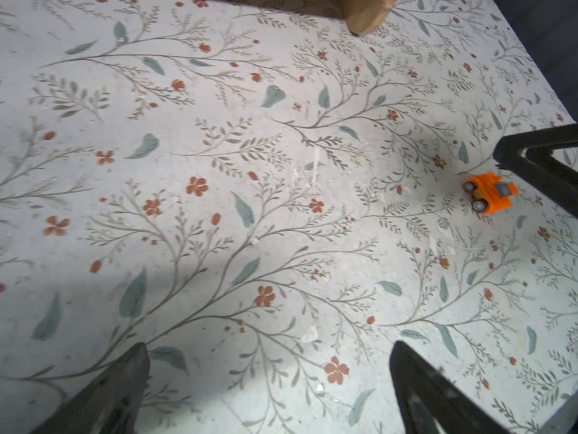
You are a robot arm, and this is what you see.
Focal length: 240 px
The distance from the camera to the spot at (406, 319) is 22.2 centimeters.
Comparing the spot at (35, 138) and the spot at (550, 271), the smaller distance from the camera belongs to the spot at (35, 138).
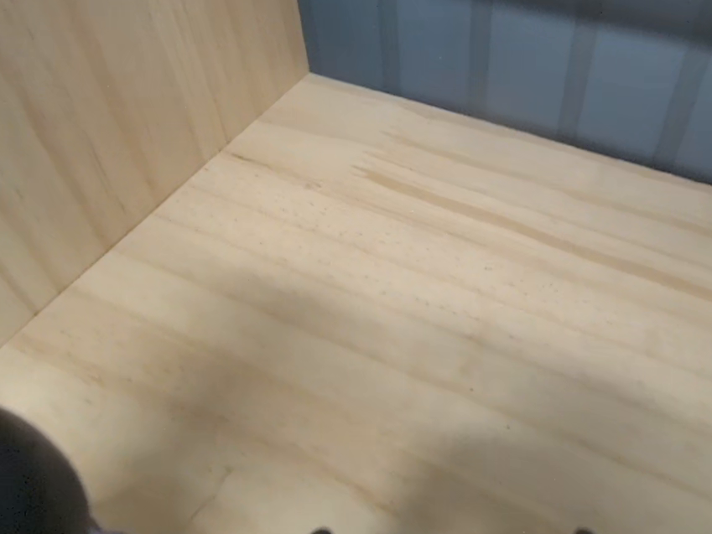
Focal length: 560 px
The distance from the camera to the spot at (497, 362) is 13.7 centimeters.
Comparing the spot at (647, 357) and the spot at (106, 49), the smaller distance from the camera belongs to the spot at (647, 357).
